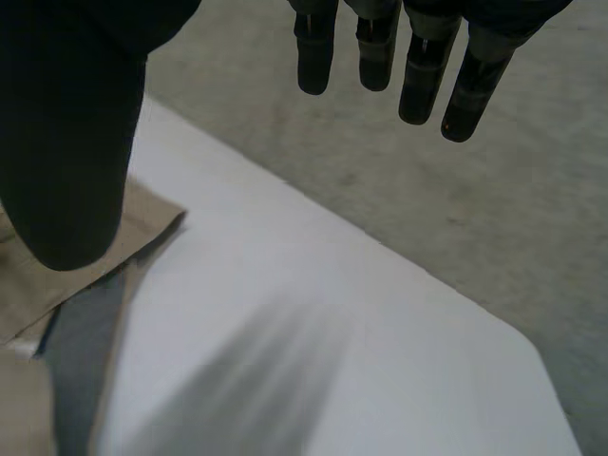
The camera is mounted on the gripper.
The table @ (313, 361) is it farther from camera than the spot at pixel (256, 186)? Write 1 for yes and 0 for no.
0
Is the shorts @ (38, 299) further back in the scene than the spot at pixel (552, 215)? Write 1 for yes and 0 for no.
0
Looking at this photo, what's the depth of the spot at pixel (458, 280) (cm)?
approx. 69.4 centimeters
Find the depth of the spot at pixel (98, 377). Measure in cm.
approx. 24.6 centimeters
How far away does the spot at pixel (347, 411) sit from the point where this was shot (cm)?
approx. 31.9 centimeters
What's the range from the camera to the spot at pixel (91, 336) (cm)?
approx. 26.7 centimeters
